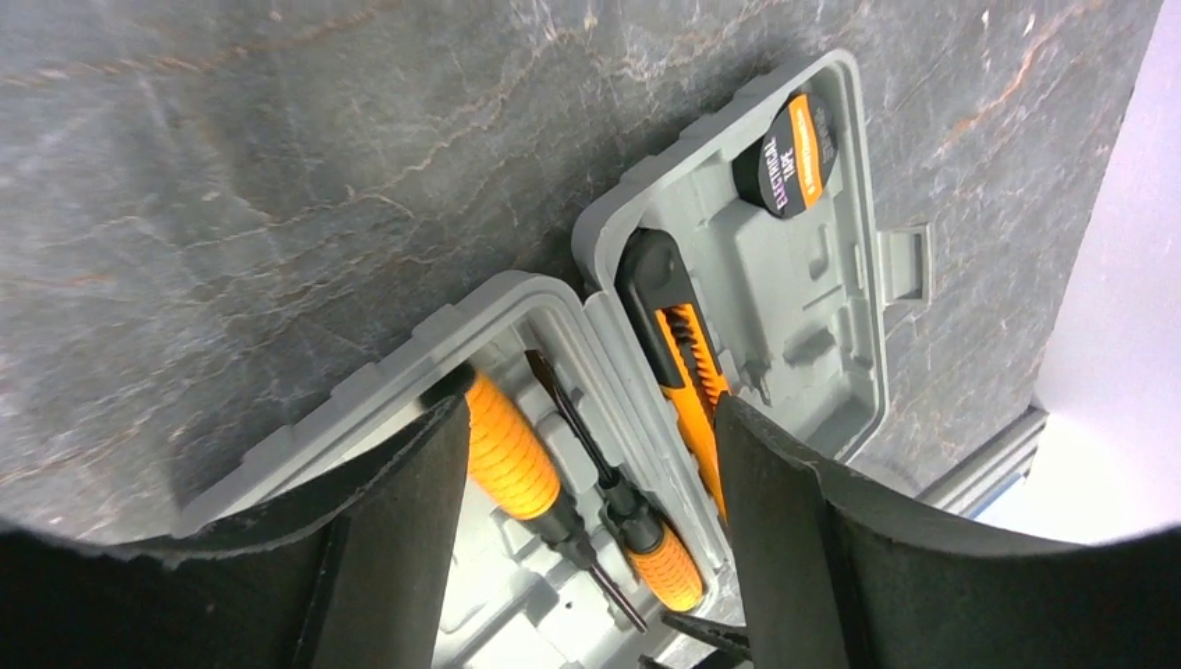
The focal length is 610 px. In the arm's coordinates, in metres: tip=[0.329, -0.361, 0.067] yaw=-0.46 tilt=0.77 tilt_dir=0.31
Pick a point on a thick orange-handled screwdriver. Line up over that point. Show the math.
Thick orange-handled screwdriver: pixel (510, 467)
Going straight down, the gripper lands at: (516, 358)
Error right in the image: about -0.010 m
Error up in the image: about -0.027 m
Image right, in the arm's axes = (cos(yaw), sin(yaw)) = (cos(-0.46), sin(-0.46)) = (0.896, -0.444)
Image up, in the arm's axes = (-sin(yaw), cos(yaw)) = (0.444, 0.896)
Move = error right * image right + error up * image up = -0.010 * (0.896, -0.444) + (-0.027) * (0.444, 0.896) = (-0.021, -0.020) m
Goal = tip + move = (0.329, -0.361) + (-0.021, -0.020) = (0.308, -0.381) m
Length of the move = sqrt((-0.021)^2 + (-0.020)^2) = 0.029 m
Lined up already (within 0.02 m)? 0.029 >= 0.02, so no
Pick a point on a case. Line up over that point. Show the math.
Case: pixel (801, 278)
Going straight down, the gripper lands at: (516, 358)
Error right in the image: about 0.135 m
Error up in the image: about 0.003 m
Image right, in the arm's axes = (cos(yaw), sin(yaw)) = (cos(-0.46), sin(-0.46)) = (0.896, -0.444)
Image up, in the arm's axes = (-sin(yaw), cos(yaw)) = (0.444, 0.896)
Move = error right * image right + error up * image up = 0.135 * (0.896, -0.444) + 0.003 * (0.444, 0.896) = (0.122, -0.057) m
Goal = tip + move = (0.329, -0.361) + (0.122, -0.057) = (0.451, -0.418) m
Length of the move = sqrt(0.122^2 + (-0.057)^2) = 0.135 m
Lined up already (within 0.02 m)? 0.135 >= 0.02, so no
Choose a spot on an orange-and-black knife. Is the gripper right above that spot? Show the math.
Orange-and-black knife: pixel (653, 282)
Going straight down, the gripper lands at: (516, 358)
Error right in the image: about 0.043 m
Error up in the image: about 0.019 m
Image right, in the arm's axes = (cos(yaw), sin(yaw)) = (cos(-0.46), sin(-0.46)) = (0.896, -0.444)
Image up, in the arm's axes = (-sin(yaw), cos(yaw)) = (0.444, 0.896)
Move = error right * image right + error up * image up = 0.043 * (0.896, -0.444) + 0.019 * (0.444, 0.896) = (0.047, -0.002) m
Goal = tip + move = (0.329, -0.361) + (0.047, -0.002) = (0.376, -0.363) m
Length of the move = sqrt(0.047^2 + (-0.002)^2) = 0.047 m
Lined up (within 0.02 m)? 0.047 >= 0.02, so no
